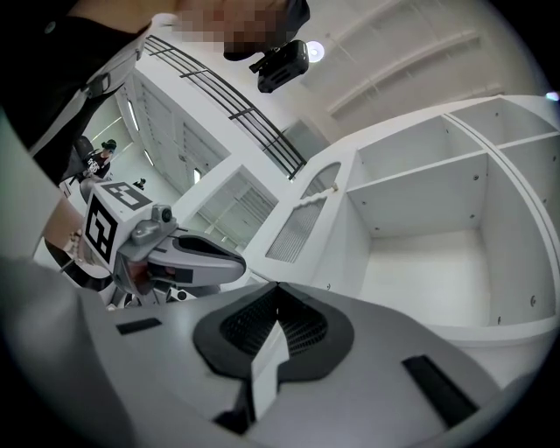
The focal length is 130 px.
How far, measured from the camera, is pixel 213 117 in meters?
1.58

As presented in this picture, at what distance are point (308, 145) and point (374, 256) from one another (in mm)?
3882

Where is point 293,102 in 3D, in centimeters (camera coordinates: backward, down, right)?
(-289.7, -312.2, 34.7)

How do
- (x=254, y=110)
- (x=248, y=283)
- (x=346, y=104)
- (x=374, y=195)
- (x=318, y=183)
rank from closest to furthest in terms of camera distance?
(x=374, y=195), (x=248, y=283), (x=318, y=183), (x=254, y=110), (x=346, y=104)

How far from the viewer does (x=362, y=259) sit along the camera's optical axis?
388mm

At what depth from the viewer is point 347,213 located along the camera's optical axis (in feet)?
1.19

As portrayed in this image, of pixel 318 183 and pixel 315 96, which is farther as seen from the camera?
pixel 315 96

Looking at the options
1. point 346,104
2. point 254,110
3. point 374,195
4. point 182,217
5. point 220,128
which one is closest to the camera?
point 374,195

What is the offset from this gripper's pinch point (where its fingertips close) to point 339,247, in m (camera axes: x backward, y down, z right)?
(-0.212, 0.023, 0.160)

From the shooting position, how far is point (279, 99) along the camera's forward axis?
2.80 meters

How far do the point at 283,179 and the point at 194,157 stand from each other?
7.578 ft

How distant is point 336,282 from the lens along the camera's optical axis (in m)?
0.29

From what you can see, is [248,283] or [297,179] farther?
[297,179]

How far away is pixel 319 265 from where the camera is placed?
267 mm

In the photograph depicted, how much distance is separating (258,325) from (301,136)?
4.16 meters

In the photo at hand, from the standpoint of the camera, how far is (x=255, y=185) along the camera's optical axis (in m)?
2.04

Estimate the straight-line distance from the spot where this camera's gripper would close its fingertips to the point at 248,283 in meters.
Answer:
0.39

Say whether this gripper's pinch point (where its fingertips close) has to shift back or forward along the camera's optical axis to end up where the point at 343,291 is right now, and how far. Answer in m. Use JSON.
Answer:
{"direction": "forward", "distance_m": 0.202}

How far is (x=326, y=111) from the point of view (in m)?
3.48

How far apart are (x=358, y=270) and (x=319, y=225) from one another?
20.3 cm

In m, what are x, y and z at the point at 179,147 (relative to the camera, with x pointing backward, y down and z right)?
(-2.439, -1.662, -2.379)

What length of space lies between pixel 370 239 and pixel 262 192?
5.977ft

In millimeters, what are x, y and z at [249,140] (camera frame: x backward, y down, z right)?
(-1847, -1202, -480)

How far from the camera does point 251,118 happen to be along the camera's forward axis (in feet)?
7.24

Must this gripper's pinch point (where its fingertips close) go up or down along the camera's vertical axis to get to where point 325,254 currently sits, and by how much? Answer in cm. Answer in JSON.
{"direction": "down", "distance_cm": 2.8}

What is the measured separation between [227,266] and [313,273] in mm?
188

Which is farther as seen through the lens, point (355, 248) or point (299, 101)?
point (299, 101)
